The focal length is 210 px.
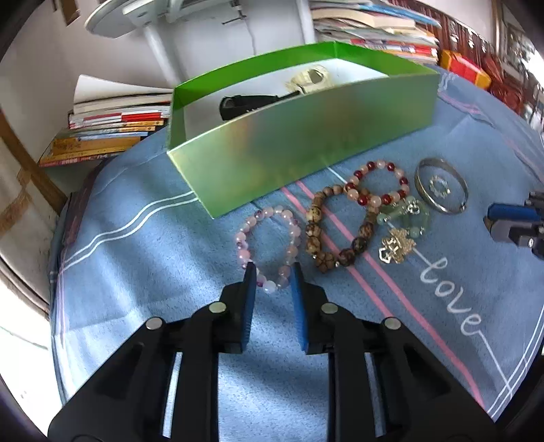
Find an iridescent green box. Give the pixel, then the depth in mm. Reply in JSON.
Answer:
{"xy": [306, 136], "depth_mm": 141}

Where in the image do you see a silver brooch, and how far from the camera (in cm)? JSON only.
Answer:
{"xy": [396, 248], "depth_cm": 11.6}

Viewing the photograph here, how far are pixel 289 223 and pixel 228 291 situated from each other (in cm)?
7.3

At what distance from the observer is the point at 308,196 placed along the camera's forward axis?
16.3 cm

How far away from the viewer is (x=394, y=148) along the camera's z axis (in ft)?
0.57

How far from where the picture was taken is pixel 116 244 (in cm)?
17.7

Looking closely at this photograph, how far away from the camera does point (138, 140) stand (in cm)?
30.3

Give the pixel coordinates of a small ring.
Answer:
[439, 186]

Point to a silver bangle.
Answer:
(419, 177)

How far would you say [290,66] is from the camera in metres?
0.27

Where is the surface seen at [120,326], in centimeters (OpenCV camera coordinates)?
(-12.8, 9.4, 12.4)

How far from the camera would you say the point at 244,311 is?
0.262 ft

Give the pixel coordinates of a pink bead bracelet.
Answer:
[296,235]

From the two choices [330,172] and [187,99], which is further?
[187,99]

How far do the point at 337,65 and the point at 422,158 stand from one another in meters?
0.22

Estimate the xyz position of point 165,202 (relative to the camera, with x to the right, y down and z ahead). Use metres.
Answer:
(-0.108, -0.013, 0.192)

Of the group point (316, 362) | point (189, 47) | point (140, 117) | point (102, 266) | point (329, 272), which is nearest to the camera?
point (316, 362)

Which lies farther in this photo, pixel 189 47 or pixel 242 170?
pixel 189 47

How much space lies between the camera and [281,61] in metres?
0.26

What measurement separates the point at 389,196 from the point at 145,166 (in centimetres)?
29.3

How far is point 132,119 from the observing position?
0.28 m

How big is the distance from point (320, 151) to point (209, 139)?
87 millimetres
